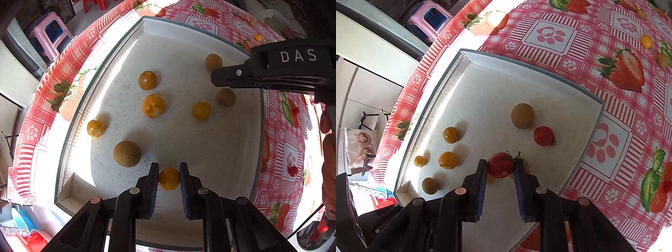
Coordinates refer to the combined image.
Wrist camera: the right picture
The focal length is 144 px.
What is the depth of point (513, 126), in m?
0.174
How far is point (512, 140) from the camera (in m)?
0.171
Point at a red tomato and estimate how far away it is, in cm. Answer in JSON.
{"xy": [500, 164], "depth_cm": 11.8}
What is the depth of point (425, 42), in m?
1.079
